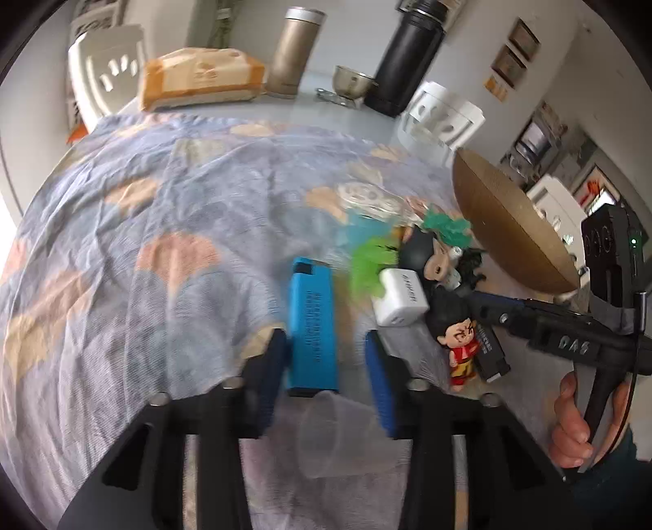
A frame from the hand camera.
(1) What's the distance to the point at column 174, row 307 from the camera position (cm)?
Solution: Around 11.5 centimetres
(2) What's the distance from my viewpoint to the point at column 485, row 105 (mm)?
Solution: Around 957 millimetres
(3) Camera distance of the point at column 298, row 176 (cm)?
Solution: Around 22.2 centimetres
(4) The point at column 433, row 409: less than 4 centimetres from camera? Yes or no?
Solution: No
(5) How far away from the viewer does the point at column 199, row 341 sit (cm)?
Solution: Around 11.1 centimetres
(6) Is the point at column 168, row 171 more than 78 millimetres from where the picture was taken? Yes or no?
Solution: Yes
